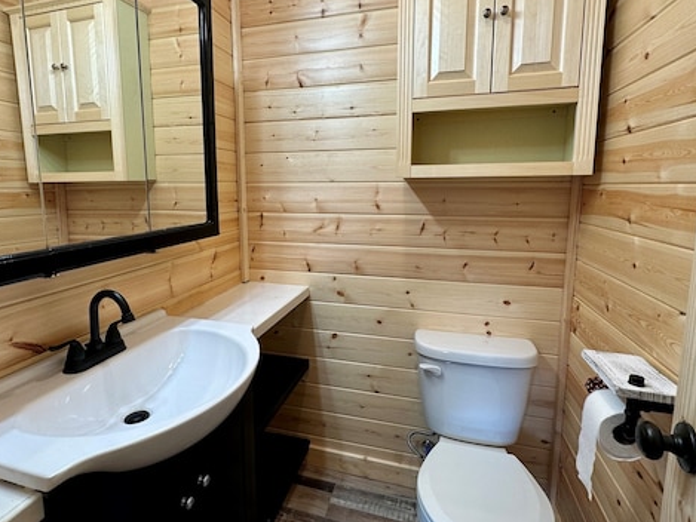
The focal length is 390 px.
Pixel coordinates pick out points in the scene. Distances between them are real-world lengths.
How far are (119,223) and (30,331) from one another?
0.35 meters

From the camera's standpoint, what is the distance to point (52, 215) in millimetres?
856

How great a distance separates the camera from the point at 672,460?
61 centimetres

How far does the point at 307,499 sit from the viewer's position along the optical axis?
5.78 feet

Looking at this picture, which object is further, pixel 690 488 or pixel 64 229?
pixel 64 229

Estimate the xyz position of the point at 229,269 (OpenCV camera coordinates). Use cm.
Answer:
(-55, 3, 174)

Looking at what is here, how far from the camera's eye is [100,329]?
105cm

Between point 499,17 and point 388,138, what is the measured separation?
1.80ft

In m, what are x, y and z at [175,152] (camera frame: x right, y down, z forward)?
(-0.62, -0.39, 1.31)

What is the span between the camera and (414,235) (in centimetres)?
162

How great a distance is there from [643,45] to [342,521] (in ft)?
6.32

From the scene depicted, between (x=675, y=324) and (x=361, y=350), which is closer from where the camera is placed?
(x=675, y=324)

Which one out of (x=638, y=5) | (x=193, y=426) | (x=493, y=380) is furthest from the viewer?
(x=493, y=380)

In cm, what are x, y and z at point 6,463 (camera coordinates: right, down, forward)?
(-55, 32, 60)

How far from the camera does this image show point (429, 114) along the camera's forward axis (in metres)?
1.50

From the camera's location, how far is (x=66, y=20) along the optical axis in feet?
2.83

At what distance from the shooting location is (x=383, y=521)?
167 cm

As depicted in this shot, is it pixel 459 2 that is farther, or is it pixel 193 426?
pixel 459 2

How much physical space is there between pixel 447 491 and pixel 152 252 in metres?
1.18

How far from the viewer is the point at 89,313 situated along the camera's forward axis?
963mm

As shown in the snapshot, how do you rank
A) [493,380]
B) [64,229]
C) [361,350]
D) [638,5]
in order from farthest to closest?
[361,350] → [493,380] → [638,5] → [64,229]

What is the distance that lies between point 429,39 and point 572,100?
1.61 feet

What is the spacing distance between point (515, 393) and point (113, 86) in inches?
65.3
